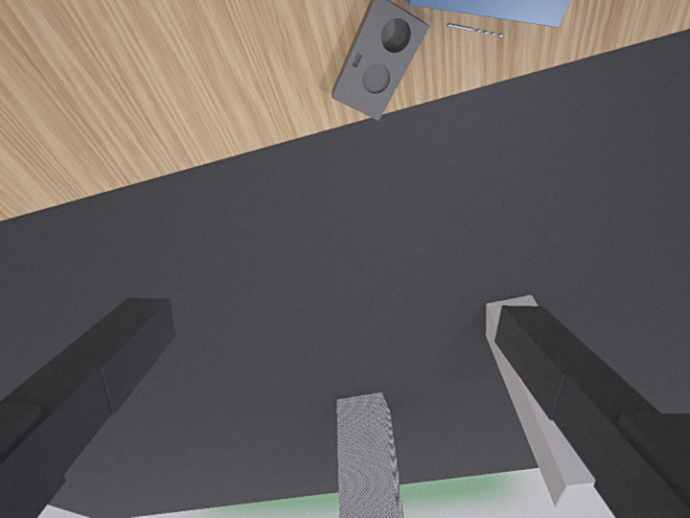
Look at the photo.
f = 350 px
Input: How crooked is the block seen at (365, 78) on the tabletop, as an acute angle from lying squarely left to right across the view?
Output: about 64°
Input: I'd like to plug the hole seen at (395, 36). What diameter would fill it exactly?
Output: about 2.9 cm
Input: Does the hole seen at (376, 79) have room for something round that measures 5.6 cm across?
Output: no
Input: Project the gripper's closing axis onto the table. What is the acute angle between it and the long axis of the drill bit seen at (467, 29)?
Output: about 8°
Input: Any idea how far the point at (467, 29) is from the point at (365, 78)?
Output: about 11.1 cm
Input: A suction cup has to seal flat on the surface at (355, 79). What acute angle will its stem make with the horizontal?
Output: about 90°
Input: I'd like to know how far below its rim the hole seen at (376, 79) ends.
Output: about 0.5 cm
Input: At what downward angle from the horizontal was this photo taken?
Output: about 48°
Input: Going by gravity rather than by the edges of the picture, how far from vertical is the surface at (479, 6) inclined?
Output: about 90°
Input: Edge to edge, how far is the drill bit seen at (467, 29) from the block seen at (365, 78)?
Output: about 2.3 cm
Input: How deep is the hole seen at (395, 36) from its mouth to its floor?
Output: about 2.2 cm
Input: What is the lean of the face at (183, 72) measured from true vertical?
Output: about 90°
